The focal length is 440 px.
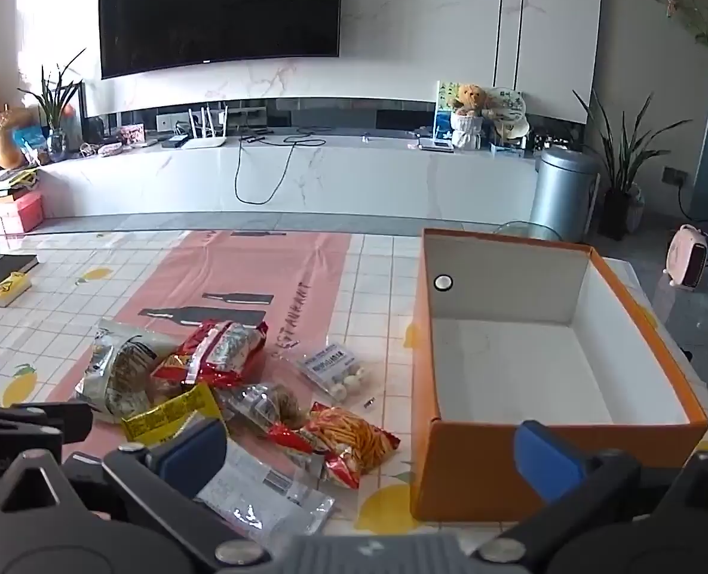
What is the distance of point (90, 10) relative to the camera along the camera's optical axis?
168.5cm

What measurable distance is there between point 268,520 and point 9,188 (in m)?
2.361

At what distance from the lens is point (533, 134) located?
6.219ft

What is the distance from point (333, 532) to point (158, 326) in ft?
1.159

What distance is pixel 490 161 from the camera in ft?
5.899

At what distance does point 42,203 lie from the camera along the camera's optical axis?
6.511ft

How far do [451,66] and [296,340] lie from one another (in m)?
1.767

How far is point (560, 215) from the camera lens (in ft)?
5.493

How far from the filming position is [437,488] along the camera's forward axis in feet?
0.927

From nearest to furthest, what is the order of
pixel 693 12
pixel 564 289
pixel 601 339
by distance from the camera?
1. pixel 601 339
2. pixel 564 289
3. pixel 693 12

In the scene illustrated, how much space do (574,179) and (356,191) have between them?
0.912 metres

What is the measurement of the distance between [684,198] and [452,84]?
147.5 cm

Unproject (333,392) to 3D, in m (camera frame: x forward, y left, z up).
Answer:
(0.417, 0.020, -0.100)

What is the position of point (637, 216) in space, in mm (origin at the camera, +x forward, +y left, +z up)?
(1902, -1413, 379)

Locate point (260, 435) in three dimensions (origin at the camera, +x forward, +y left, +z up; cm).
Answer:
(37.9, 8.5, -13.1)

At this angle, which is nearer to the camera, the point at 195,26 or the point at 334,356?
the point at 334,356

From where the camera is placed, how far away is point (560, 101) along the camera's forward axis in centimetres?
183.6

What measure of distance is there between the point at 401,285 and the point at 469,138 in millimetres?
1487

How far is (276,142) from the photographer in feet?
6.173

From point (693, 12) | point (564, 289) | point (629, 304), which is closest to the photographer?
point (629, 304)

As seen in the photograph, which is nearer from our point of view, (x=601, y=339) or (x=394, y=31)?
(x=601, y=339)

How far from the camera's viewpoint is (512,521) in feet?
0.986

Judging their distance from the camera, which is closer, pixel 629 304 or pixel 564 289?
pixel 629 304
